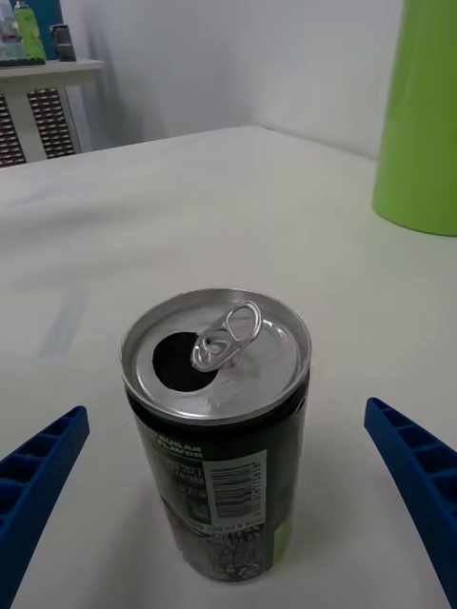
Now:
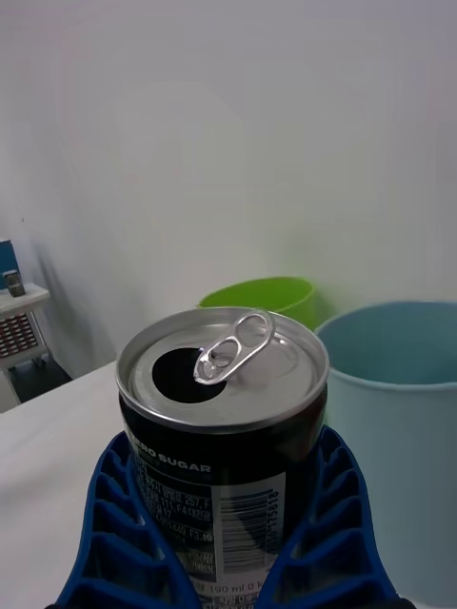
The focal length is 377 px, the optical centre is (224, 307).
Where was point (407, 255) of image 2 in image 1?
out of view
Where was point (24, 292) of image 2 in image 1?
[74, 58]
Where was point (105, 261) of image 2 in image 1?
[185, 12]
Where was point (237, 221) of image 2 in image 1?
out of view
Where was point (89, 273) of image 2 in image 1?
[158, 40]
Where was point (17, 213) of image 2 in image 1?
out of view
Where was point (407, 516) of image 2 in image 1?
out of view
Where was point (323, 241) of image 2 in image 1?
out of view
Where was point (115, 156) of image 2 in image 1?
out of view
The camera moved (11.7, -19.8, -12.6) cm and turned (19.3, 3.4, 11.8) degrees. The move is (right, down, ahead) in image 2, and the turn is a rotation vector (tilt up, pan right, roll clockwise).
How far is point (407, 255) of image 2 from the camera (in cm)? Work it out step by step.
Same point in image 1: out of view, so can't triangulate
Estimated depth ≈ 42.2 cm
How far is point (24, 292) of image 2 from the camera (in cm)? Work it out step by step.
Same point in image 1: (74, 58)
Lens distortion: too large to triangulate
Estimated depth ≈ 149.9 cm
